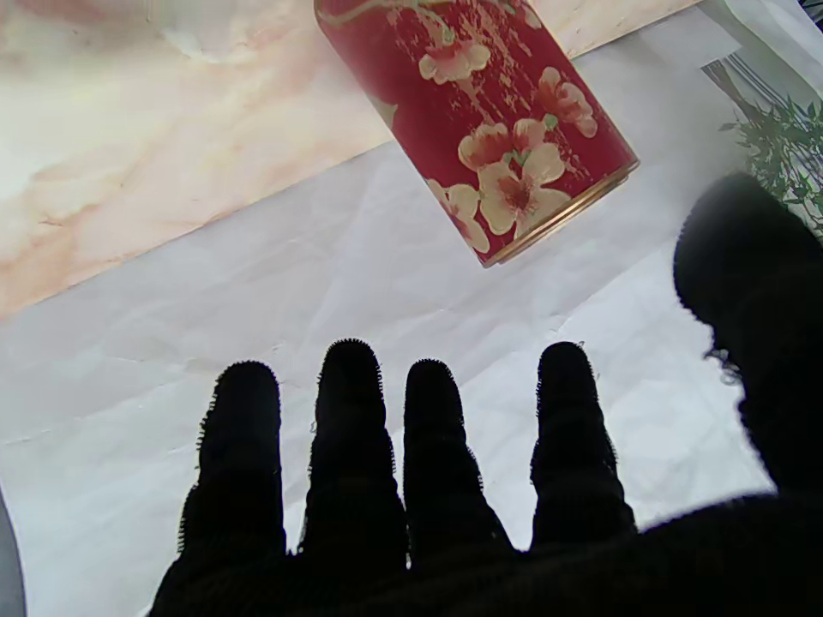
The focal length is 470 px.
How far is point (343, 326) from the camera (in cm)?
39.9
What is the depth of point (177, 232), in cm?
36.3
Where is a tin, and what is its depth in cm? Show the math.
Position in the image: (491, 129)
Edge pixels: (396, 140), (551, 35)
Span in the image = sqrt((551 - 396)^2 + (140 - 35)^2) = 187 px
Physical span: about 8.6 cm
Depth = focal length * physical span / span in the image = 470 * 8.6 / 187 = 21.6 cm
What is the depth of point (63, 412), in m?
0.310
